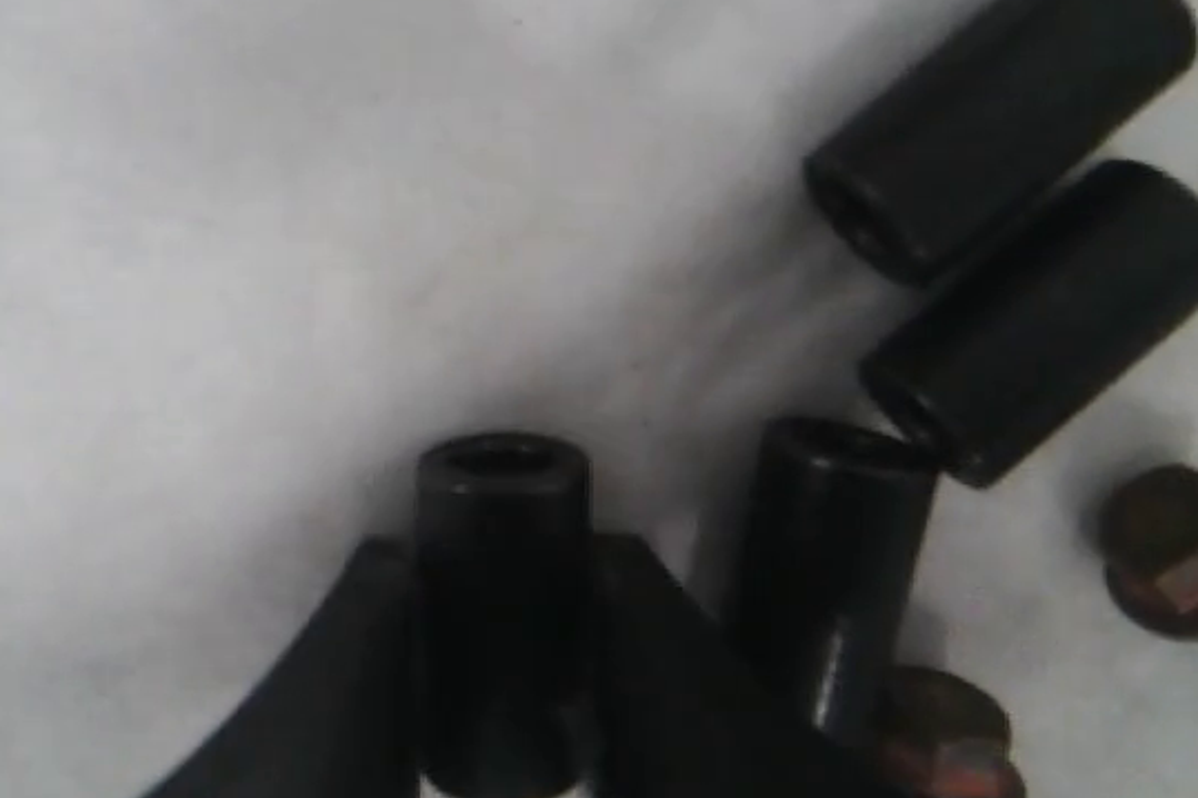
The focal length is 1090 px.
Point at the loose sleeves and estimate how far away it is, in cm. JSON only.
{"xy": [999, 114], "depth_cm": 10.3}
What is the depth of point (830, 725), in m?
0.112
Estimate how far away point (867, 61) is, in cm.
12.2
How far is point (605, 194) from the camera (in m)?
0.121
